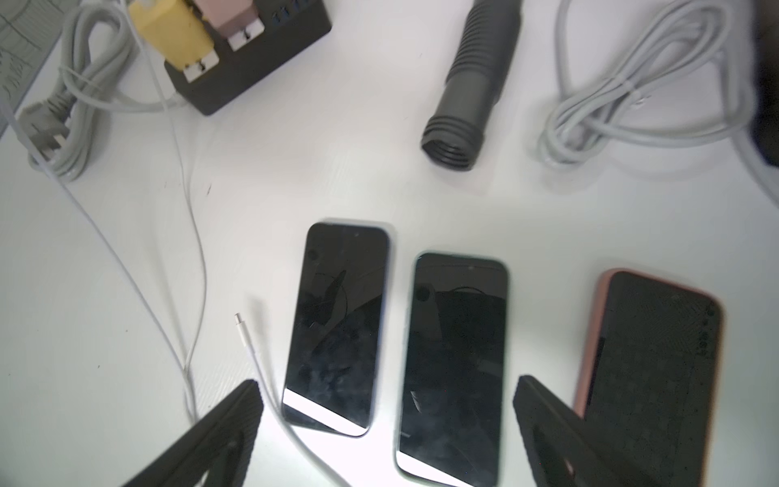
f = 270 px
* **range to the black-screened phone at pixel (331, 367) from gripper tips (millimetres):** 133
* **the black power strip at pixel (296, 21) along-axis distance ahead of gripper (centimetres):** 26
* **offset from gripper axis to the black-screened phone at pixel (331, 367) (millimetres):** left 44; down 91
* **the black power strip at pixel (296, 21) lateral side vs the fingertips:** left
